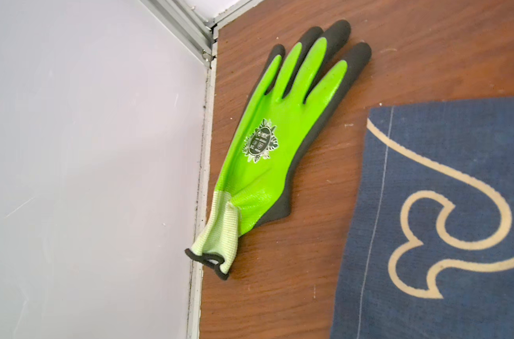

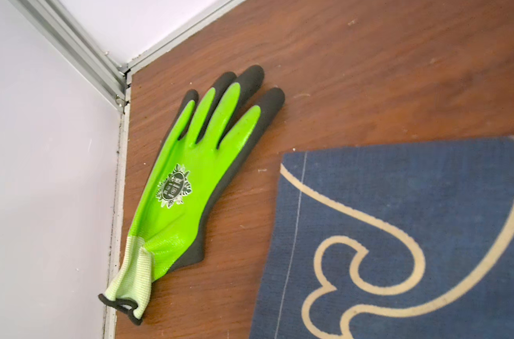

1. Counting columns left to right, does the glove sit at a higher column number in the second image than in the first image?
no
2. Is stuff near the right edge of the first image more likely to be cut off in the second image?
no
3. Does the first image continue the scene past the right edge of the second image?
no
